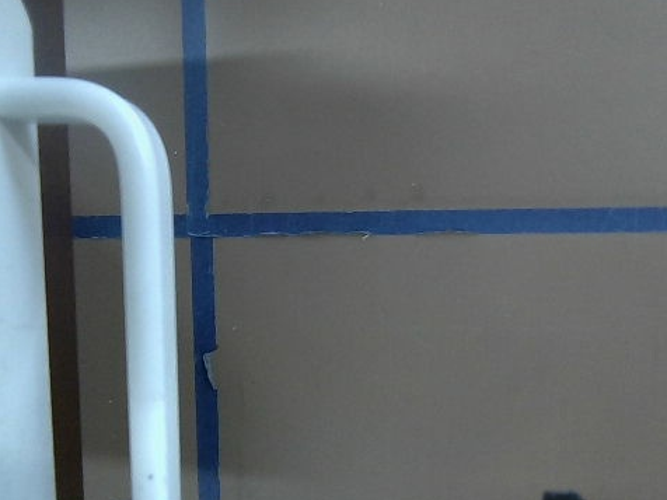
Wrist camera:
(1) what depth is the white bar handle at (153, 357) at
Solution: 13.9 centimetres
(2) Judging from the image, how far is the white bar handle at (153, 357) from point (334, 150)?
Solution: 14.9 centimetres
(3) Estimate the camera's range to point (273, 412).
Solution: 27.5 centimetres
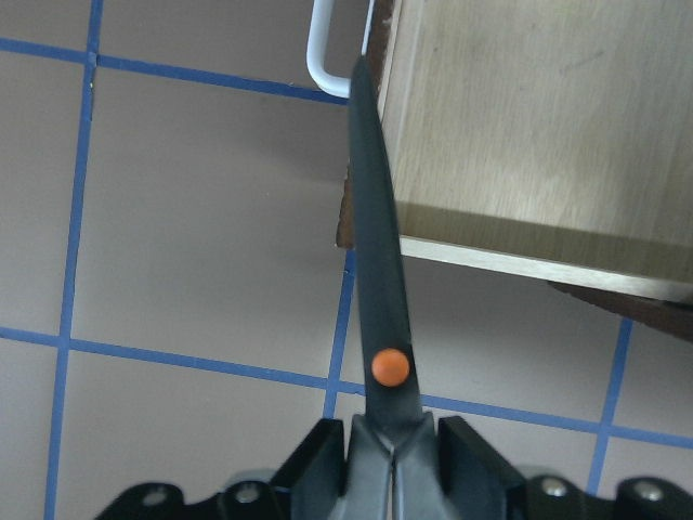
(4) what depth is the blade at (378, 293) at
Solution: 14.8 centimetres
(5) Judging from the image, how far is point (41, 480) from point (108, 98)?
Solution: 34.8 centimetres
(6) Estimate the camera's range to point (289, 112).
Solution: 41.5 centimetres
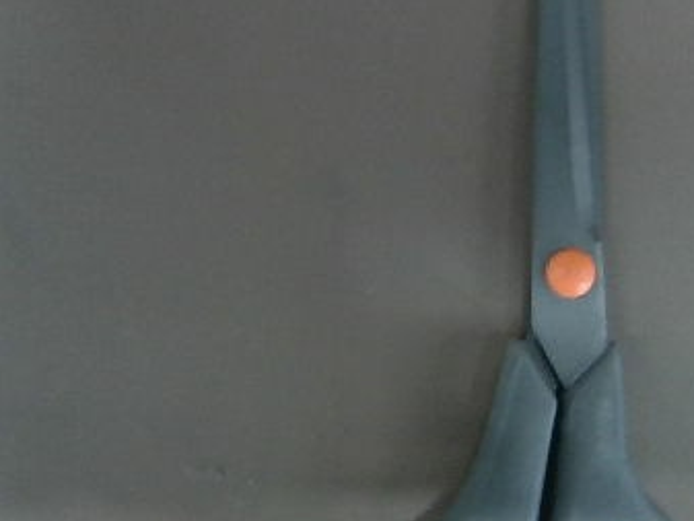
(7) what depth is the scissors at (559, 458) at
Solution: 19.7 centimetres
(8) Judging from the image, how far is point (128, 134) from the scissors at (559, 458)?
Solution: 10.9 centimetres
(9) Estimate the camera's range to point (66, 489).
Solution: 19.9 centimetres
